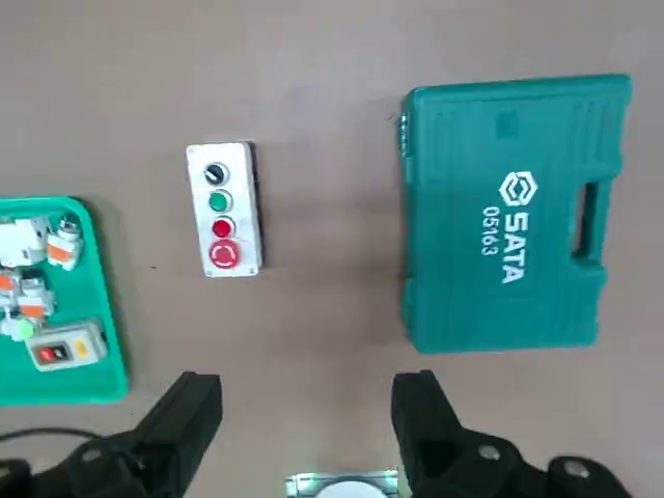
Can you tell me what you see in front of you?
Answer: I see a flat brownish surface with a green tray of small parts, a control box with a knob and buttons, and a closed green SATA case, with my black gripper fingers at the bottom.
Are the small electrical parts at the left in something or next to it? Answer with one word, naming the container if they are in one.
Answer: Tray
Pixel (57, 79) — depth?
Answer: 52.6 cm
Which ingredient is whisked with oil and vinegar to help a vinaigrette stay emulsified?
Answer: Mustard
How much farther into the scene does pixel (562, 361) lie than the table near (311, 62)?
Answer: 11.6 cm
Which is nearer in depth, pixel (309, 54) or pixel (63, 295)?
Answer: pixel (309, 54)
